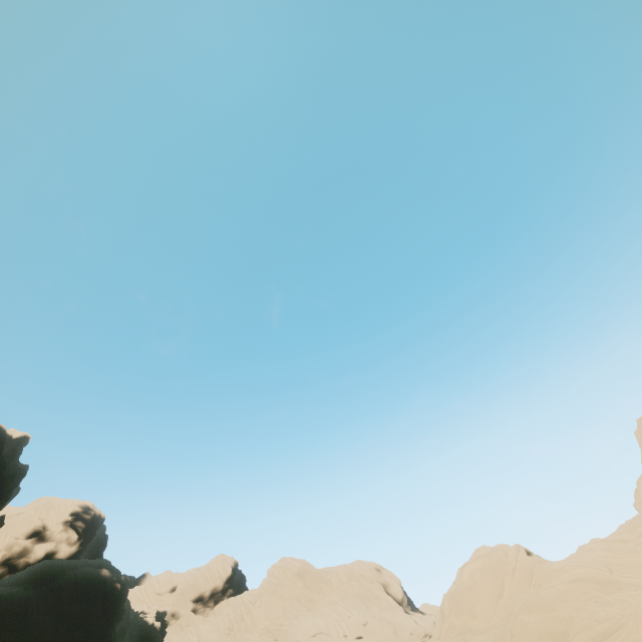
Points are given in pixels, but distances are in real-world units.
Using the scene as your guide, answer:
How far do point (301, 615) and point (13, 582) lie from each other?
55.6 metres

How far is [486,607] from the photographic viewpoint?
20781 mm

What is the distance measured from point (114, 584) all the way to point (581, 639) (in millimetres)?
42712

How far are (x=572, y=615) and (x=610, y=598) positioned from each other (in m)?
1.76

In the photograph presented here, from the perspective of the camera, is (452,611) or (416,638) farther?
(416,638)

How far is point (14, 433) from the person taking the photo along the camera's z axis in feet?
157

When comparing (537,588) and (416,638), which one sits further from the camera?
(416,638)

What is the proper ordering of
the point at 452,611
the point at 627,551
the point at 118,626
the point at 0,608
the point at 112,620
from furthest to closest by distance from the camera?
the point at 118,626
the point at 112,620
the point at 0,608
the point at 452,611
the point at 627,551

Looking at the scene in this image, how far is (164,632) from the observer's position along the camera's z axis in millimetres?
56375

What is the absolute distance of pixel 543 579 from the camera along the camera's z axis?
1720cm

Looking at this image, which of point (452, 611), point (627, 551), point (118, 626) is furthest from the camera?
point (118, 626)

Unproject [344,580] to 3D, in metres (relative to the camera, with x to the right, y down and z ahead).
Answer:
(5.36, 58.97, 73.00)

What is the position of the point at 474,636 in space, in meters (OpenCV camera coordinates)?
(9.10, 18.64, 18.97)

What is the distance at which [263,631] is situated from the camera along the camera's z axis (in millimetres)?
67938

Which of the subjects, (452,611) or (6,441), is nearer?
(452,611)

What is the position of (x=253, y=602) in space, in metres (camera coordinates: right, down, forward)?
(-16.36, 67.99, 77.56)

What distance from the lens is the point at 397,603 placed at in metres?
69.1

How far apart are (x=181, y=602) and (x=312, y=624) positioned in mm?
37772

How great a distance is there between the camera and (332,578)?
74.2 meters

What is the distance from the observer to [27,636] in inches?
1073

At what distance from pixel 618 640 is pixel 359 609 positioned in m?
72.7

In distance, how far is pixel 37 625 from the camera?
92.1ft

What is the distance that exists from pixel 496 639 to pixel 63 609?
38.0 metres
